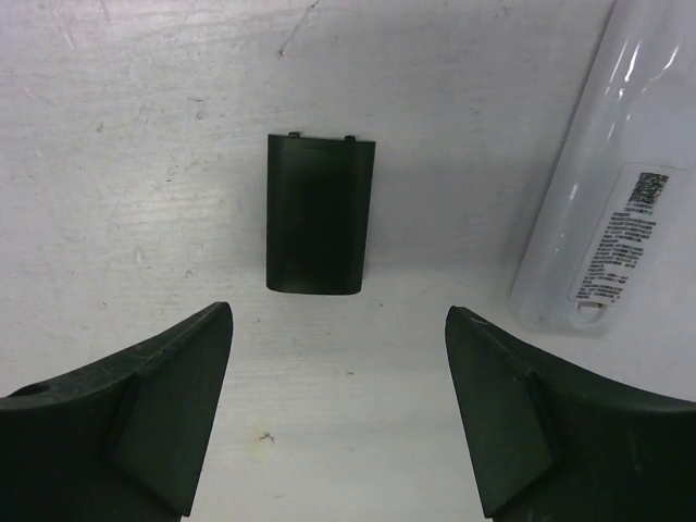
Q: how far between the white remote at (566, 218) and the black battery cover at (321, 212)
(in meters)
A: Approximately 0.091 meters.
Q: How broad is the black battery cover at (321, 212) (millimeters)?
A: Around 39 millimeters, I'd say.
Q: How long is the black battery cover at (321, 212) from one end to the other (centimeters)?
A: That's around 6.2 centimeters.
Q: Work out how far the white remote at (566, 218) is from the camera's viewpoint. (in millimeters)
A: Around 159 millimeters.
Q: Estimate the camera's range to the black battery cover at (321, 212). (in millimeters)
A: I'd estimate 162 millimeters.
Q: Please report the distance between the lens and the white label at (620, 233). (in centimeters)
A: About 15.7 centimeters.
